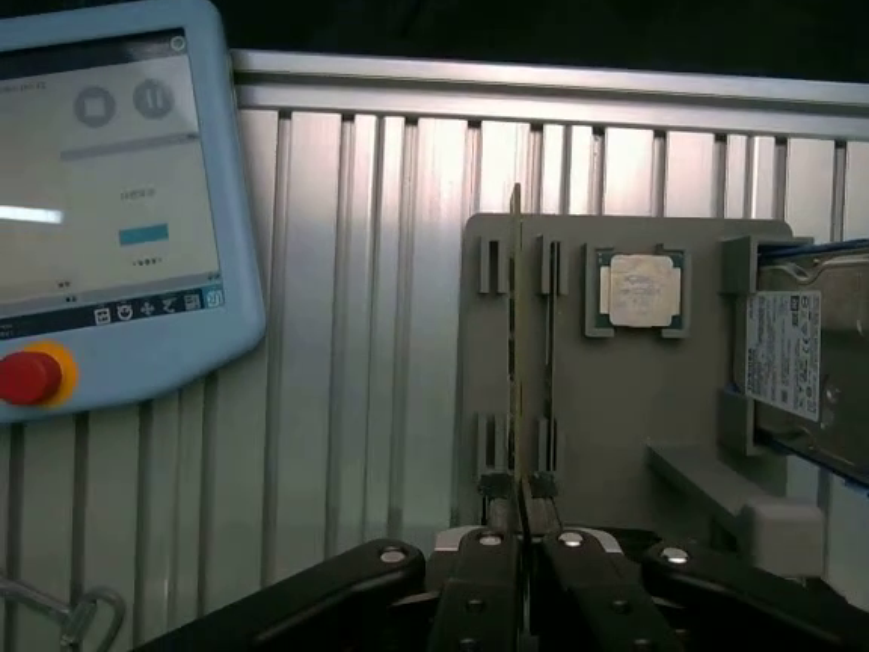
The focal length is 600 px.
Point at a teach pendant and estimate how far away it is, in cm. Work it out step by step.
Location: (107, 198)
Edges: (85, 9), (137, 400)
Span in the image = sqrt((137 - 85)^2 + (400 - 9)^2) = 394 px
Actual span ≈ 22.5 cm
Depth = focal length * actual span / span in the image = 600 * 22.5 / 394 = 34.3 cm
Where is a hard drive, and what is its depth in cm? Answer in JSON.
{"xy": [838, 356], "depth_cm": 26.4}
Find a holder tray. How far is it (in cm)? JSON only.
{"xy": [574, 411], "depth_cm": 37.1}
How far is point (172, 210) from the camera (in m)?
0.341
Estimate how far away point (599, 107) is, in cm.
38.1
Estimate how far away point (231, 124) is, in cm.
34.4
